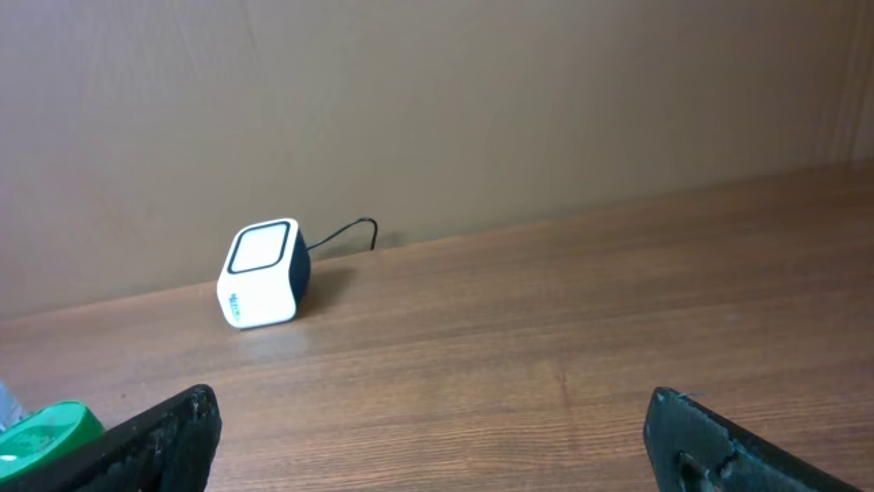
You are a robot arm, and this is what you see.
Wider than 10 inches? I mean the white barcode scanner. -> Nope.
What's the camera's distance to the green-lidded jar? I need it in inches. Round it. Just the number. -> 12
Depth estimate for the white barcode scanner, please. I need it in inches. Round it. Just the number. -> 20
